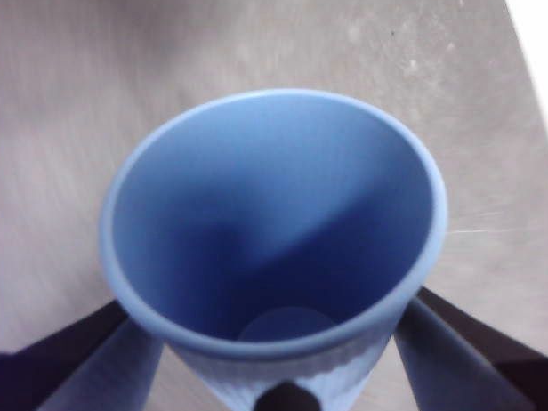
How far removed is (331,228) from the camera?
13.4cm

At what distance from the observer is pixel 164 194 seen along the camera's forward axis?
106mm

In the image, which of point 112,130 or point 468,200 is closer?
point 112,130

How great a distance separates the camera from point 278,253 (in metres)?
0.148

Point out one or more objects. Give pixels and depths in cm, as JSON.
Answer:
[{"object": "cup", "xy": [274, 230], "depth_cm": 14.1}]

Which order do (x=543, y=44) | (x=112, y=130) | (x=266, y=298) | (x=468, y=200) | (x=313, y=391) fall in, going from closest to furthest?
(x=313, y=391)
(x=266, y=298)
(x=112, y=130)
(x=468, y=200)
(x=543, y=44)

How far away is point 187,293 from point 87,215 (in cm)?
11.2

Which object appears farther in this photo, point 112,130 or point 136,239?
point 112,130

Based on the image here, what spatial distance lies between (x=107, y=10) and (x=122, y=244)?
0.188 meters

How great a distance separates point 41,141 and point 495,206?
0.485 m

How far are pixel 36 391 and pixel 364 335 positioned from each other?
62 mm

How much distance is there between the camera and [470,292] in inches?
17.46

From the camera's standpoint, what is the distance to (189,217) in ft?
0.384

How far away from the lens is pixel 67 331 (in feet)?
0.298

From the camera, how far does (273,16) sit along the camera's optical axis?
294 mm

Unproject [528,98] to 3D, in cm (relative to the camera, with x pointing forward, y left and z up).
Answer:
(58.0, -37.1, 15.7)

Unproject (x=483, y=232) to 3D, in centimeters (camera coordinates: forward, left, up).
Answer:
(46.9, -24.6, -3.2)

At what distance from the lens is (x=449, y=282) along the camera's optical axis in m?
0.418
